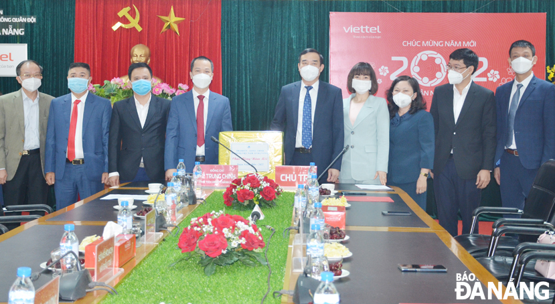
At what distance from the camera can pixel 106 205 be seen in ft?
8.38

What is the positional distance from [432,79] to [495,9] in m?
1.19

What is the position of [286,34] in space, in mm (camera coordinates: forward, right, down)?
(5586, 108, -1458)

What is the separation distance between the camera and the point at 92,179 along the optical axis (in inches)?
145

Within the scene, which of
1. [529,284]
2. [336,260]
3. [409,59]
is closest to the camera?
[336,260]

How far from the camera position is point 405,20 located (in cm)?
527

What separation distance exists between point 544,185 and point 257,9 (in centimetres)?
397

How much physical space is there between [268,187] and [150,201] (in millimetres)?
647

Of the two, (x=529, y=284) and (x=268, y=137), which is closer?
(x=529, y=284)

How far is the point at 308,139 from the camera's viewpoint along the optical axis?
3.66 meters

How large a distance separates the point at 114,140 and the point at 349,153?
189 cm

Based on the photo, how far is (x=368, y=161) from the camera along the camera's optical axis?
140 inches

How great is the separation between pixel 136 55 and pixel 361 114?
10.1ft

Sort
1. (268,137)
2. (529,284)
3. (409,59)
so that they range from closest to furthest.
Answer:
(529,284) → (268,137) → (409,59)

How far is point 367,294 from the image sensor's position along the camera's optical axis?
4.21 feet

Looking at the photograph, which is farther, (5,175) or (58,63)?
(58,63)

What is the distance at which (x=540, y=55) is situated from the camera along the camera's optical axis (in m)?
5.18

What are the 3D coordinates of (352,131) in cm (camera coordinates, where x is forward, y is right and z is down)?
(362, 60, -16)

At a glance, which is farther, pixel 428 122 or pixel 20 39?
pixel 20 39

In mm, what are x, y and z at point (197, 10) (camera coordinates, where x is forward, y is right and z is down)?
(5559, -984, -1748)

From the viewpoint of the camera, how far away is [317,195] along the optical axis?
7.85 ft

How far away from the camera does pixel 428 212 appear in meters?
5.40

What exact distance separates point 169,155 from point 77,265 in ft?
7.23
